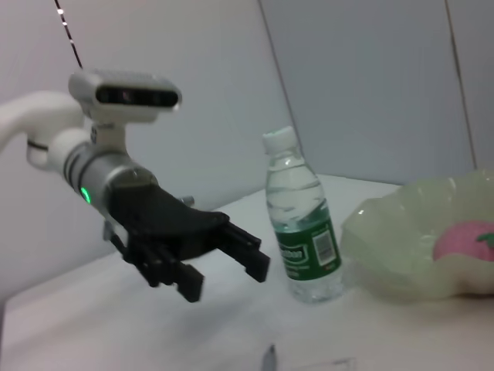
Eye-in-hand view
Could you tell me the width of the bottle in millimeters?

58

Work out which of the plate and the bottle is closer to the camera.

bottle

